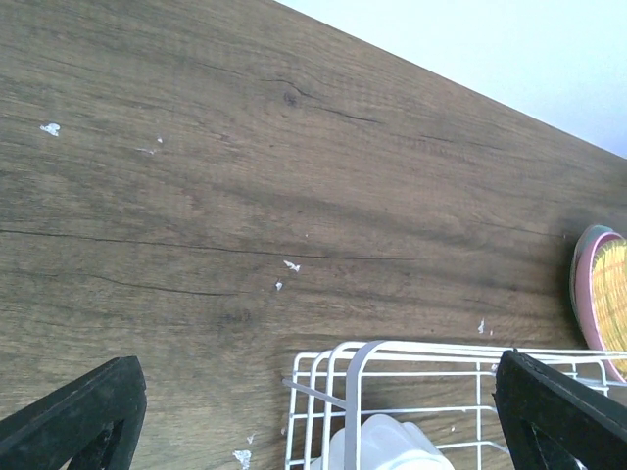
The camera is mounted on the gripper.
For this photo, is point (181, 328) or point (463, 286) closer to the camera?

point (181, 328)

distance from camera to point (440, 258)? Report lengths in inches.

around 15.5 inches

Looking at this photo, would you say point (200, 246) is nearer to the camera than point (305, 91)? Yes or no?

yes

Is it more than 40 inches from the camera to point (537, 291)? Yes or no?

no

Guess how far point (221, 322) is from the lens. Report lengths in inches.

around 10.7 inches

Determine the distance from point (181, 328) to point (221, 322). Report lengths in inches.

around 1.1 inches

